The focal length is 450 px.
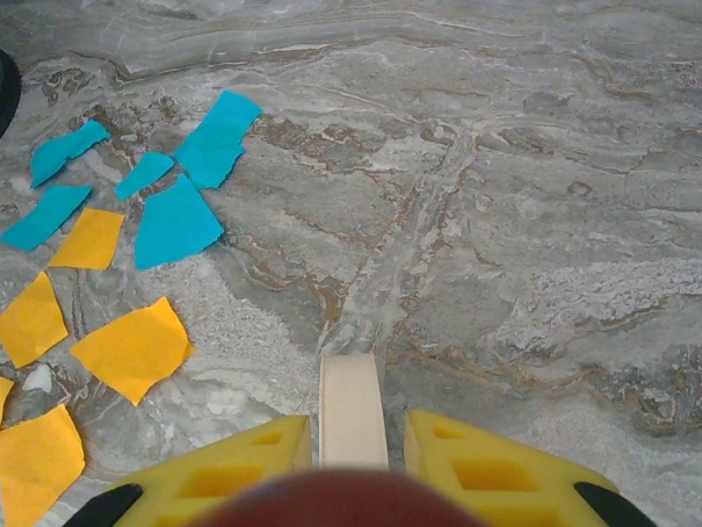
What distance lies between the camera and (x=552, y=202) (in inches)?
11.55

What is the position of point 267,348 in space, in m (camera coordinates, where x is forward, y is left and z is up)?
(0.281, 0.052, -0.053)

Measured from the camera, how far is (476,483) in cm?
7.3

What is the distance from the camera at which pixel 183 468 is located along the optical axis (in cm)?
6.9

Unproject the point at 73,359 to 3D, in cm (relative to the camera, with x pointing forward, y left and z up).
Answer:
(29.9, 18.4, -6.4)

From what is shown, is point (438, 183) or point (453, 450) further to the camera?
point (438, 183)

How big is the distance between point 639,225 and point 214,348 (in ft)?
0.905

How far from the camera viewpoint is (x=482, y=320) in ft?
0.875

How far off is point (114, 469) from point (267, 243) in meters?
0.165

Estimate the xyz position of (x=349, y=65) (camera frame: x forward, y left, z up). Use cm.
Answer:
(38.0, 0.1, 16.7)

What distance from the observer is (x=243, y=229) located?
0.323 meters

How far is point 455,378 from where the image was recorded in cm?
25.5

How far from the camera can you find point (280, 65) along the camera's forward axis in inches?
15.51

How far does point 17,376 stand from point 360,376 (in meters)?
0.260

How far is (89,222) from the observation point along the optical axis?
1.145ft

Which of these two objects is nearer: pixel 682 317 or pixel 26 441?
pixel 682 317

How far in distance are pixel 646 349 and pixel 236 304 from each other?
0.799 ft

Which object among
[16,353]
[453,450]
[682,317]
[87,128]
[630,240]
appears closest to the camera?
[453,450]

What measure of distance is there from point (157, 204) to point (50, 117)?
17.2 cm

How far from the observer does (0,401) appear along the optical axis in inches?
11.47

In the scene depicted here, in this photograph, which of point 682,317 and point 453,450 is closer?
point 453,450

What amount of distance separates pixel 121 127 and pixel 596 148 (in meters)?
0.379

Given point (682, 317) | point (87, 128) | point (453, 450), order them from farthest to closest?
point (87, 128)
point (682, 317)
point (453, 450)
